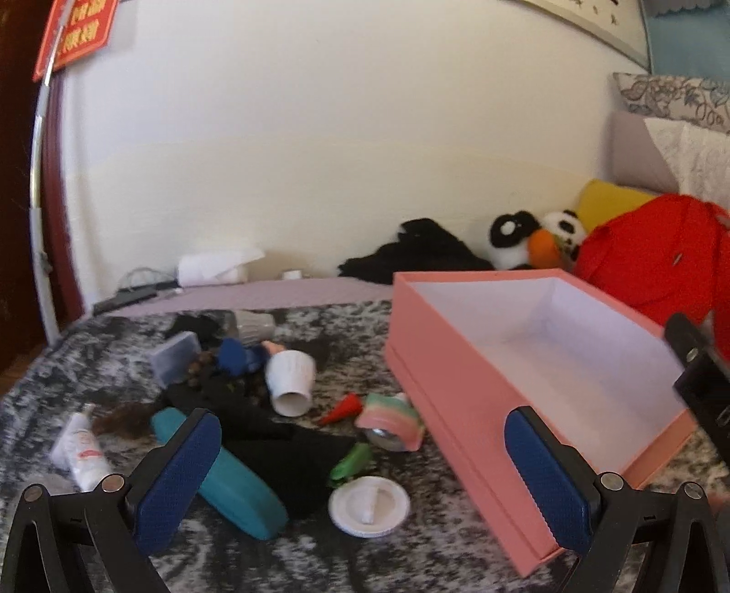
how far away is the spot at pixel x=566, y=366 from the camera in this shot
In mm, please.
The spot at pixel x=566, y=366 sits about 429mm away.

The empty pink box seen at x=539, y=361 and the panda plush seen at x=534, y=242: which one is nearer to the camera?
The empty pink box is nearer the lens.

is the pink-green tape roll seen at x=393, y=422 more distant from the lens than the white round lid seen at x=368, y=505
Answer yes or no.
yes

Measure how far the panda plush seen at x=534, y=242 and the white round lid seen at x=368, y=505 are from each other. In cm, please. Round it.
Around 70cm, point to point.

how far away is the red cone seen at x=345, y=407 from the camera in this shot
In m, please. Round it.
0.33m.

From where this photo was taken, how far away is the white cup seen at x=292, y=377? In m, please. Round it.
About 0.34m.

